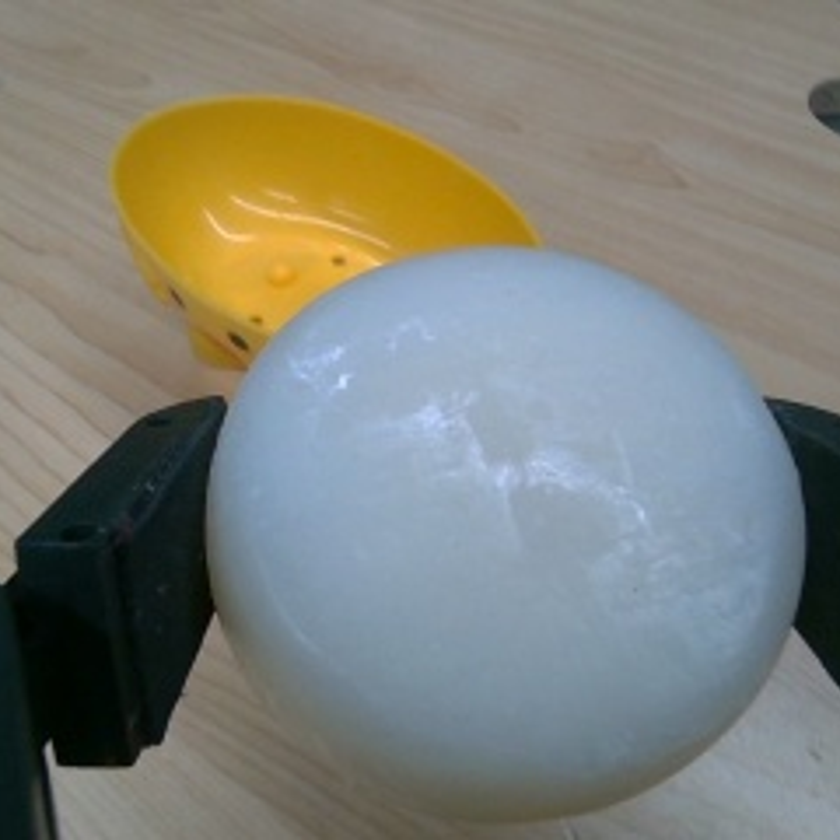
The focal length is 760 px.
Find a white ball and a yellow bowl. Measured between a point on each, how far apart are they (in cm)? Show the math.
White ball: pixel (505, 533), depth ≈ 7.2 cm
Yellow bowl: pixel (281, 194), depth ≈ 22.0 cm
Difference across the image ≈ 9.0 cm
Depth difference = 22.0 - 7.2 = 14.8 cm
Total distance = √(difference across the image² + depth difference²) = √(9.0² + 14.8²) = 17.3 cm
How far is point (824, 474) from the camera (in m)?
0.08
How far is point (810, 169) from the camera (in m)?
0.28
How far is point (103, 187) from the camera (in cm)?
27.7
